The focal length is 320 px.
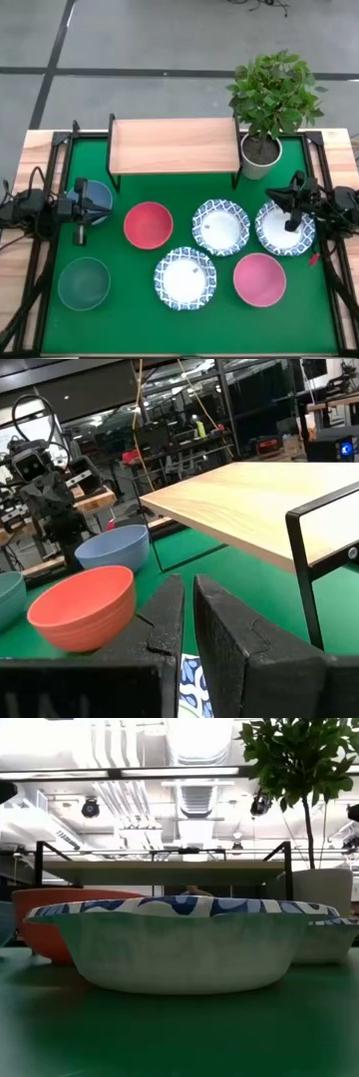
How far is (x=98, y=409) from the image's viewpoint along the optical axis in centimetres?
372.3

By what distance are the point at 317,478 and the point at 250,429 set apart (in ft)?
16.002

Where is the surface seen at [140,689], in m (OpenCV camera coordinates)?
(-0.004, 0.016, 0.034)

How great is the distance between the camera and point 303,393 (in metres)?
4.301

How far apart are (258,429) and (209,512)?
4.972 meters

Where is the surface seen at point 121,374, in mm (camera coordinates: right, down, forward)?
(-690, -1929, 3764)

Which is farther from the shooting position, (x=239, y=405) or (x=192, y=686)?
(x=239, y=405)

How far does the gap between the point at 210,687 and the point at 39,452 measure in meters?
0.564

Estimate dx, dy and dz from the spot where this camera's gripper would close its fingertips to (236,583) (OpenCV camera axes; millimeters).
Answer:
(80, 49, 379)

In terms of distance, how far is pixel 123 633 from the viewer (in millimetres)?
67

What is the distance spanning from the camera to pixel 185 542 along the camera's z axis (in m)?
0.711

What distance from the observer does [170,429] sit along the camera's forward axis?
13.959 ft

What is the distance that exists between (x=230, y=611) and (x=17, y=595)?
567mm

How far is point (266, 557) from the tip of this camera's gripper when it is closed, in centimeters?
13.1

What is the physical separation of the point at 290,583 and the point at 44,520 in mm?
505

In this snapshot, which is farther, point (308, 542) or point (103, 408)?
point (103, 408)

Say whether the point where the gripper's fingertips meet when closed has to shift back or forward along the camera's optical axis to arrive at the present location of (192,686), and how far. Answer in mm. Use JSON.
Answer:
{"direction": "forward", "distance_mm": 190}

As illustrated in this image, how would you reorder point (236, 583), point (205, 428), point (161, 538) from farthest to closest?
point (205, 428), point (161, 538), point (236, 583)

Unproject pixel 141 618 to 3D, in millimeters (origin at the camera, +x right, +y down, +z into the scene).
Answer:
(-9, 18, 73)

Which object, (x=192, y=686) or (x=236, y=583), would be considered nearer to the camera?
(x=192, y=686)

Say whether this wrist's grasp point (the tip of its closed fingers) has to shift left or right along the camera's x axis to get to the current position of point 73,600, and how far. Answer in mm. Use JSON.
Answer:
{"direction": "left", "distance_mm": 169}

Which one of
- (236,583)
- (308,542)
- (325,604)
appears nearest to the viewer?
(308,542)

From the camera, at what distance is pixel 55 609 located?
18.46 inches

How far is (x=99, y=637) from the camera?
389mm

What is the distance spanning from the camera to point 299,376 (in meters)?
4.505

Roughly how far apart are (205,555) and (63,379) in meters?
3.681

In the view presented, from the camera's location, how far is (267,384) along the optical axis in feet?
15.683
